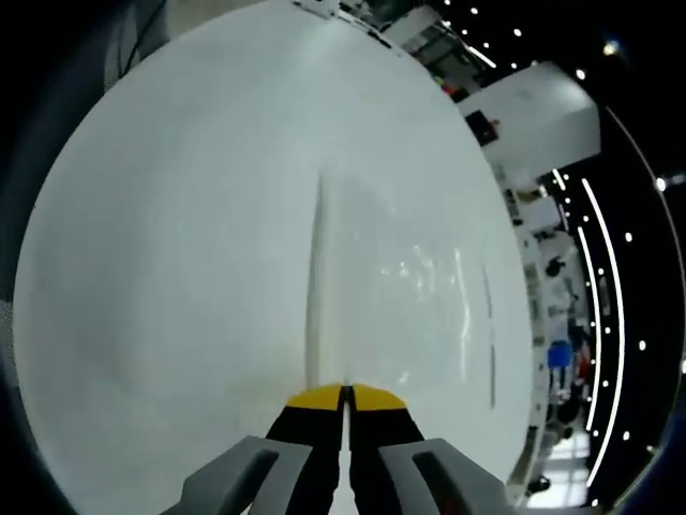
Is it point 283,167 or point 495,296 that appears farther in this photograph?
point 495,296

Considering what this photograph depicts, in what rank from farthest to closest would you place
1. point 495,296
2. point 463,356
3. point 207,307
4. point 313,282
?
point 495,296 → point 463,356 → point 313,282 → point 207,307

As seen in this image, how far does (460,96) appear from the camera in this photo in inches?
78.02

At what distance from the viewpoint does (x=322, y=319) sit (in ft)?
0.484

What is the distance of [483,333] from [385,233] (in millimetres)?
251

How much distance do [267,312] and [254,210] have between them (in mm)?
66

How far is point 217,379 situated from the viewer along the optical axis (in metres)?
0.099

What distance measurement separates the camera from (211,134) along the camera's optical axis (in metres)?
0.123

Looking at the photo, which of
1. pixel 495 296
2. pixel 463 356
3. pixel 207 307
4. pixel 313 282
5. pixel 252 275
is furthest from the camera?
pixel 495 296

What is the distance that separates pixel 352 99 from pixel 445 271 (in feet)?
0.868

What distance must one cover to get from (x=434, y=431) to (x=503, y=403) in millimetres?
313

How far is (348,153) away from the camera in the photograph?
8.11 inches

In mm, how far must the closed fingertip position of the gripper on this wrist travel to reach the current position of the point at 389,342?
57

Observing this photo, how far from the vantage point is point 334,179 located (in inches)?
7.27

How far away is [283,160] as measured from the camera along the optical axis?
0.157m

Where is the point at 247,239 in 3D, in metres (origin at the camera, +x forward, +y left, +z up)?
(0.128, 0.059, 0.021)

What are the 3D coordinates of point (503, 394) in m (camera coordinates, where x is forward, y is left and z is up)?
(0.348, -0.341, -0.259)

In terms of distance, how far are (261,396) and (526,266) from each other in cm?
235.5

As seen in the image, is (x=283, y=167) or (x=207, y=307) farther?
(x=283, y=167)

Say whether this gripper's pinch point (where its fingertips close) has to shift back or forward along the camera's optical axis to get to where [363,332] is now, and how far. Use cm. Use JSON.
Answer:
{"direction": "forward", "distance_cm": 3.8}

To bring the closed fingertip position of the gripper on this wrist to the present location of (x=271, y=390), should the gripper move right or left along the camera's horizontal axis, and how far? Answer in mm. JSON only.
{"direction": "left", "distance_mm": 54}

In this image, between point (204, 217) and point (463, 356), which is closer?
point (204, 217)

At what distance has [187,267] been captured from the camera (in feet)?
0.338

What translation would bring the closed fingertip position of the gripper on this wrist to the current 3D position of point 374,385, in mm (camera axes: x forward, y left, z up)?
(32, -12, -31)

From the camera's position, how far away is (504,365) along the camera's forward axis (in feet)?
1.194

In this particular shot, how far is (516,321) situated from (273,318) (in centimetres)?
62.9

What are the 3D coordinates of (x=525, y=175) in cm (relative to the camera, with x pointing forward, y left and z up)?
(168.2, -194.4, 105.5)
